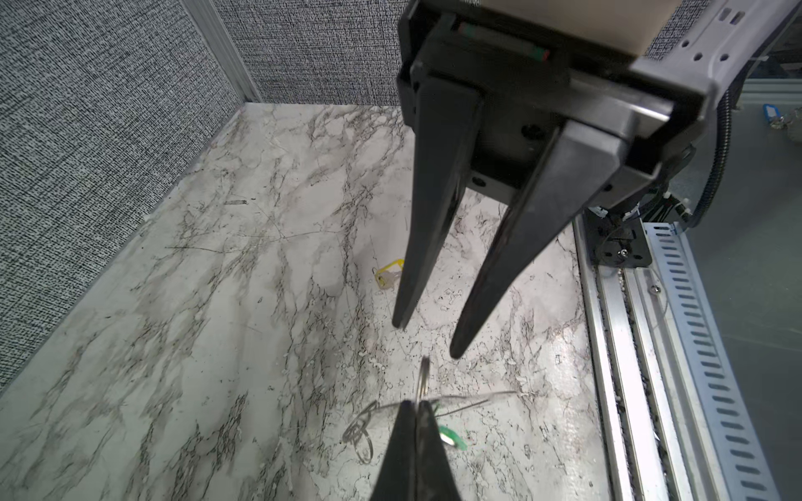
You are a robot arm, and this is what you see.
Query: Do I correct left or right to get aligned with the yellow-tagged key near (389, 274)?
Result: For the yellow-tagged key near (389, 274), it's left.
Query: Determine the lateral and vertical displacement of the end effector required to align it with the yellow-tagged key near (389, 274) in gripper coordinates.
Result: Shift 28 millimetres to the left and 105 millimetres down.
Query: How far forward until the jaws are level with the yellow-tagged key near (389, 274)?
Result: Something like 275 millimetres.
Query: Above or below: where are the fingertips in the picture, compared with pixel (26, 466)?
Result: The fingertips appear above pixel (26, 466) in the picture.
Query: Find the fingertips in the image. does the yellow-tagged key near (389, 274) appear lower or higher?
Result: The yellow-tagged key near (389, 274) is higher in the image.
